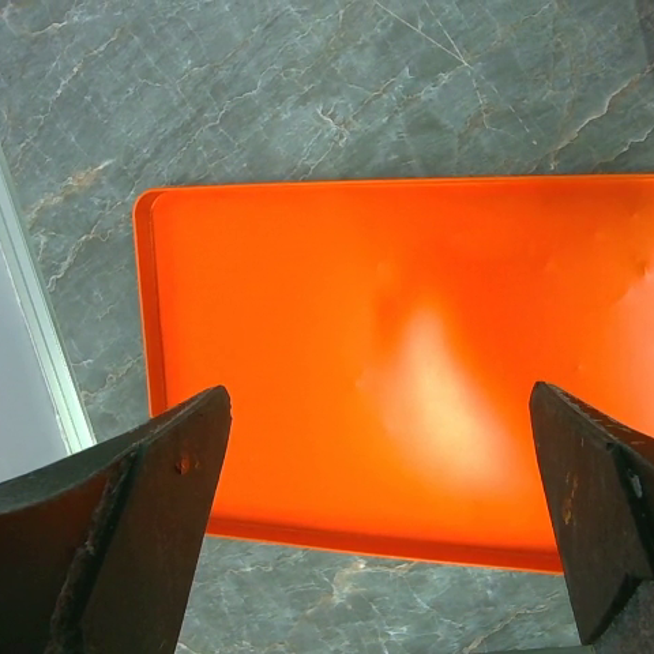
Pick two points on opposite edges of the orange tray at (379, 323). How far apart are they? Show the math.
Physical size ≈ 20.8 cm
Edge pixels: (462, 178), (469, 562)
Size in pixels = √((469 - 462)² + (562 - 178)²) = 384 px
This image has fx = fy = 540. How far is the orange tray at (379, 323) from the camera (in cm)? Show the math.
Depth = focal length · physical size / size in pixels = 540 · 20.8 / 384 = 29.2 cm
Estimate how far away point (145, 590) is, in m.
0.096
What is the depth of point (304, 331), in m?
0.296
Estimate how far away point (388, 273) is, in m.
0.282
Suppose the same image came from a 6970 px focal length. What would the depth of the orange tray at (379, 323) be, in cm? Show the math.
Depth = focal length · physical size / size in pixels = 6970 · 20.8 / 384 = 377.5 cm
